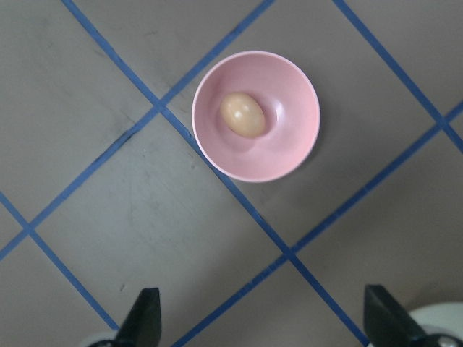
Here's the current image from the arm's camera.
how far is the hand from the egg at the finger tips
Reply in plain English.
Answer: The gap is 246 mm.
